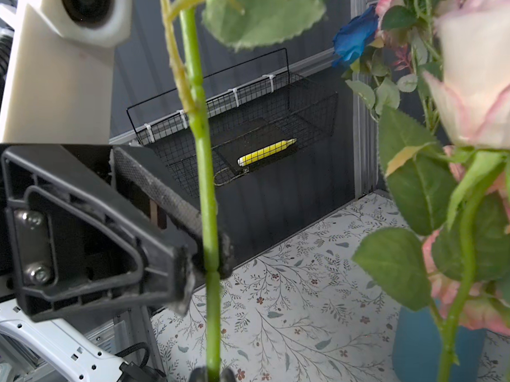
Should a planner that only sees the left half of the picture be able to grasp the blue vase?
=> No.
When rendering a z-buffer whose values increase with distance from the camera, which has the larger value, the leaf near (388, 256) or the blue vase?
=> The blue vase.
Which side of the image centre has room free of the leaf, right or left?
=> Left.
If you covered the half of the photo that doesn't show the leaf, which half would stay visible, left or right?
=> Right.
